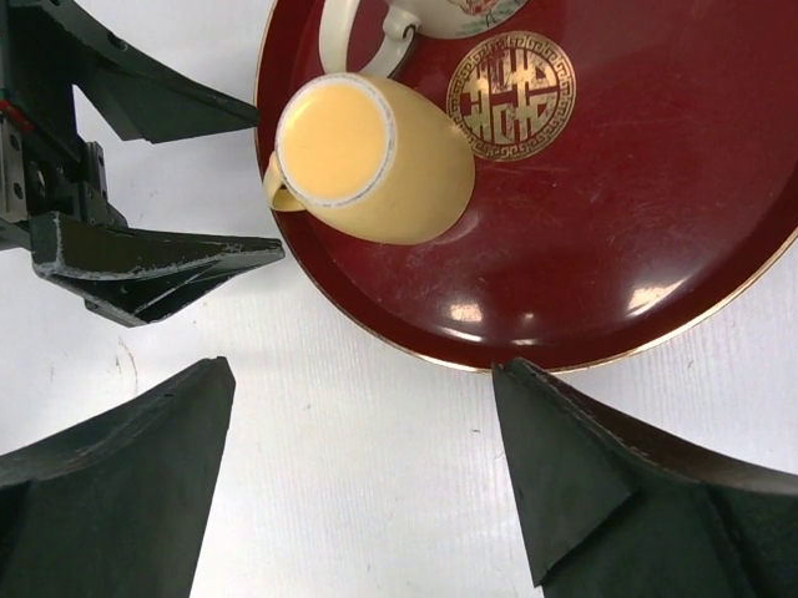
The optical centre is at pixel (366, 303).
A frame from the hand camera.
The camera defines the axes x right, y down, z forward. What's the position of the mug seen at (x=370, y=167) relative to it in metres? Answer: (0.002, -0.056, 0.221)
